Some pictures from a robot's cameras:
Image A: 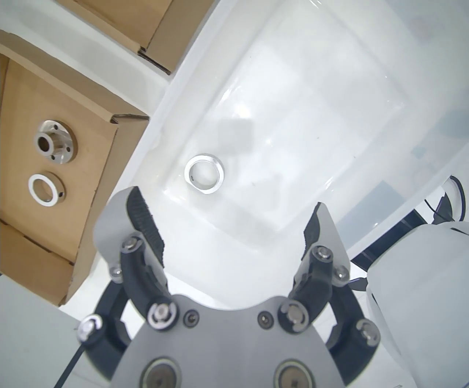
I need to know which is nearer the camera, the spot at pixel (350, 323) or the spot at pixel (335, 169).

The spot at pixel (350, 323), by the look of it.

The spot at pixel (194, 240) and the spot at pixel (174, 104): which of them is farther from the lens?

The spot at pixel (194, 240), it's more distant.

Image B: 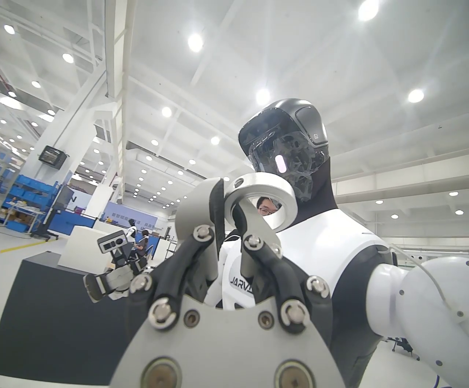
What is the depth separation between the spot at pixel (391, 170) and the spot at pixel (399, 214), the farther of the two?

The spot at pixel (399, 214) sits 98.3 centimeters further back.

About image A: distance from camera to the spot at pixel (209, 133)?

Close to 21.0 centimeters.

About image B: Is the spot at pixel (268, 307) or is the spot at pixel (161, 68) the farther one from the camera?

the spot at pixel (161, 68)

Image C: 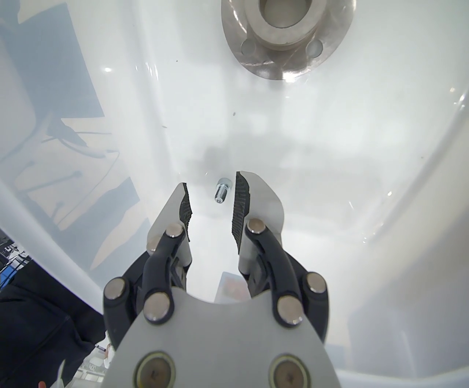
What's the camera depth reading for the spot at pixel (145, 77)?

Approximately 11.2 centimeters.

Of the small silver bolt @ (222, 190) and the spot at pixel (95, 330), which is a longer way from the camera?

Farther: the spot at pixel (95, 330)

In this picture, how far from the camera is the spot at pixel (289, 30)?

The camera is 6.3 centimeters from the spot at pixel (289, 30).

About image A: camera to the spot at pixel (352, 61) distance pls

Estimated at 17.3 centimeters.

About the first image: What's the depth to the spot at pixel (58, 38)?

Estimated at 17.6 centimeters.

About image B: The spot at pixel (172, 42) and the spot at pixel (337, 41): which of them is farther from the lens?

the spot at pixel (172, 42)

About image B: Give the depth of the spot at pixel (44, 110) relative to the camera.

Estimated at 514.7 centimeters.

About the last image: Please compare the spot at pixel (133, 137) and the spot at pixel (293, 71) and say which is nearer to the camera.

Looks like the spot at pixel (293, 71).

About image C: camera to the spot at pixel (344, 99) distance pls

9.3 centimeters.

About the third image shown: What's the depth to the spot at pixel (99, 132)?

It's roughly 14.6 centimeters from the lens.

